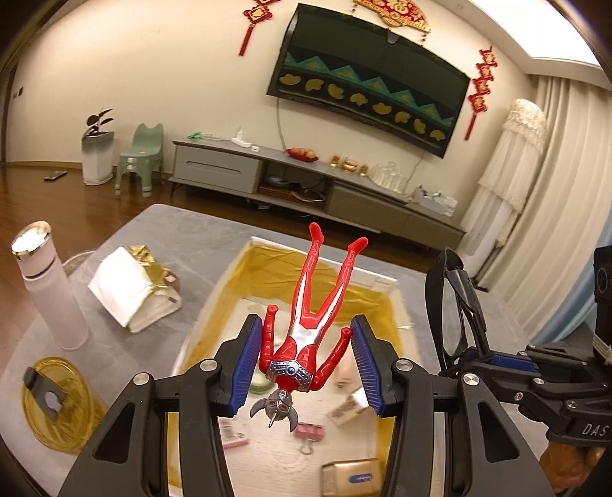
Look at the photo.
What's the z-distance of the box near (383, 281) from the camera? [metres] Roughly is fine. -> approximately 0.32 metres
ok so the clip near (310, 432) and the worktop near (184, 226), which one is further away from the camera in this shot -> the worktop
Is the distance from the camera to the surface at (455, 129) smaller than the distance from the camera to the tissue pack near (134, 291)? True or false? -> false
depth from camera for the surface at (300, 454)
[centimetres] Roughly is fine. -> approximately 20 centimetres
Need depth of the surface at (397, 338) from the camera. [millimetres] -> approximately 266 millimetres
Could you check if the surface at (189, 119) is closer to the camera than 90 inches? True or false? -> true
